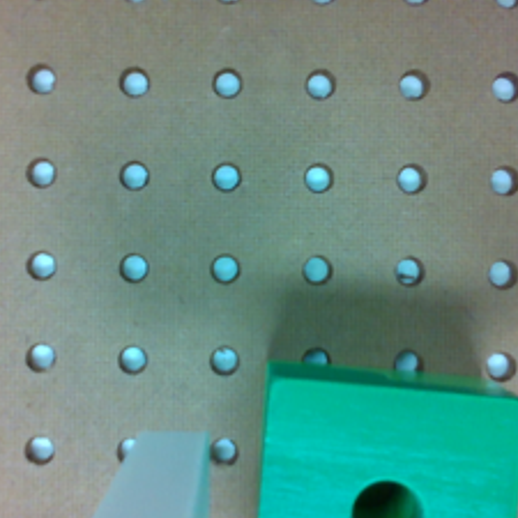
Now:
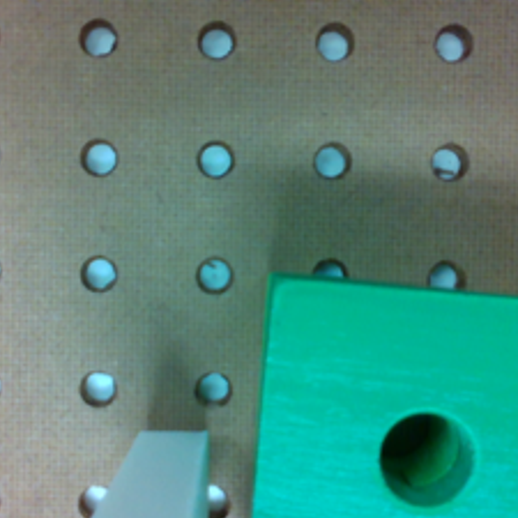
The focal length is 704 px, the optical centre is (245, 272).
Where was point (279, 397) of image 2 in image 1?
[275, 468]
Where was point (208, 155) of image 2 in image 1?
[219, 265]
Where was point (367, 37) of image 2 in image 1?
[344, 174]
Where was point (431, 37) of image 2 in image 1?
[394, 175]
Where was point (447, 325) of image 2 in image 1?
[402, 413]
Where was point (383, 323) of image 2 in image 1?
[353, 412]
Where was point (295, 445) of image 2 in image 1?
[287, 505]
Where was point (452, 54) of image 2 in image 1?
[411, 186]
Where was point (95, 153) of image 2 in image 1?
[130, 262]
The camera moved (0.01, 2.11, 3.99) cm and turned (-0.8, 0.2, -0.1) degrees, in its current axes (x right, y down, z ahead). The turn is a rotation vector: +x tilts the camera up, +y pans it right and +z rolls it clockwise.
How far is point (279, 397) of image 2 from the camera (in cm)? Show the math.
In image 1: (275, 468)
Lens distortion: small
Without the rotation = (275, 468) rotated by (0.8, -0.2, 0.1) degrees = (272, 457)
Disparity in y = 457 - 397 = 60 px
Pixels from centre = 457 - 272 = 185 px
Depth = (focal length · move down - pixels from centre · move ahead) / disparity = (704 · 2.11 - 185 · 3.99) / 60 = (1485.44 - 738.15) / 60 = 747.29 / 60 = 12.5 cm
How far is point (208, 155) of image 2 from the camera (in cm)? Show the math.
In image 1: (219, 265)
Lens distortion: small
Without the rotation = (219, 265) rotated by (0.8, -0.2, 0.1) degrees = (217, 255)
Disparity in y = 255 - 155 = 100 px
Pixels from centre = 255 - 272 = -17 px
Depth = (focal length · move down - pixels from centre · move ahead) / disparity = (704 · 2.11 - (-17) · 3.99) / 100 = (1485.44 - (-67.83)) / 100 = 1553.27 / 100 = 15.5 cm
